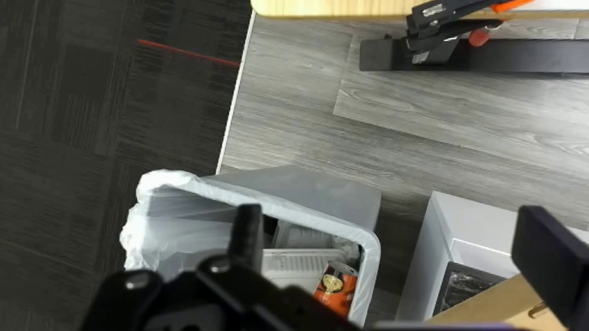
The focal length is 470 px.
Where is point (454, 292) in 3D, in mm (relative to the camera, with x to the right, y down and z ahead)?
(159, 126, 460)

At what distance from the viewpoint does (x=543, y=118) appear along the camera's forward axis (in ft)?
4.082

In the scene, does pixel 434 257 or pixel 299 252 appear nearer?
pixel 434 257

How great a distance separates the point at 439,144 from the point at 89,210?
3.814ft

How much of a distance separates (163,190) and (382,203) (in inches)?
31.14

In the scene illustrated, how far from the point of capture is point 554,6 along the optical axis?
511 millimetres

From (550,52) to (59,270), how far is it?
1.679m

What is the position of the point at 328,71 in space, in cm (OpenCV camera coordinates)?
(9.8, -27.3, 136.8)

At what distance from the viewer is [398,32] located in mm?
1312

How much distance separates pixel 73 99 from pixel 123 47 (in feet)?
0.838

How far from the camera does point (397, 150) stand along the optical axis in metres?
1.339

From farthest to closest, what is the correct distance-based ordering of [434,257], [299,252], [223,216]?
[299,252] → [223,216] → [434,257]

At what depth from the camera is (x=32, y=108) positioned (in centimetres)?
161.7

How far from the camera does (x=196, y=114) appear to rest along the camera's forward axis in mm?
1477

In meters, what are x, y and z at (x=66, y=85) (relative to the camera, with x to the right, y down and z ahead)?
(-0.755, -0.265, 1.576)

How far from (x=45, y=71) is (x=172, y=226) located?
1.113 m

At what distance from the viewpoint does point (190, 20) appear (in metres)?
1.454

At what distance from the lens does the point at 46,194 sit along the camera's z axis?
1.638 m

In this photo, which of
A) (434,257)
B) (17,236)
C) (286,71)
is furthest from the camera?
(17,236)

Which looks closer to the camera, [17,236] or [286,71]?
[286,71]

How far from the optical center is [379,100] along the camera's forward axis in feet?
4.395

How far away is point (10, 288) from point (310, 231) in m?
1.264

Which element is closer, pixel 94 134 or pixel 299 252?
pixel 299 252
